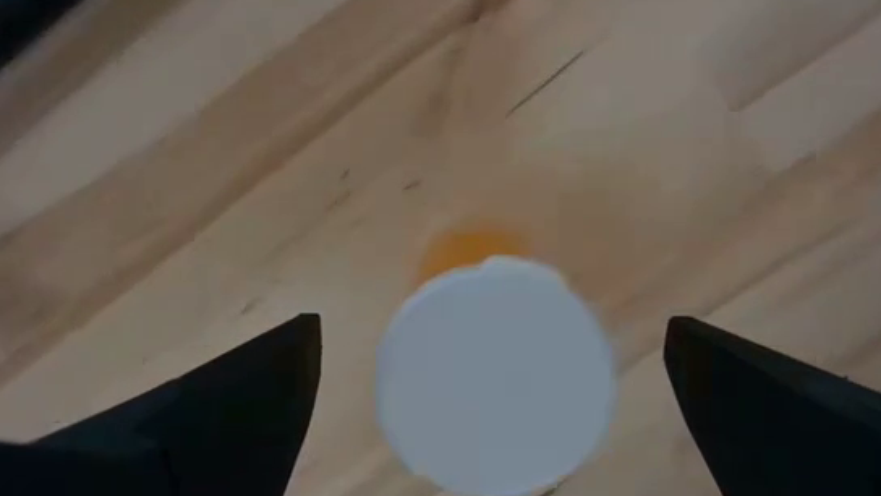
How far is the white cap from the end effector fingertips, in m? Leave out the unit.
0.017
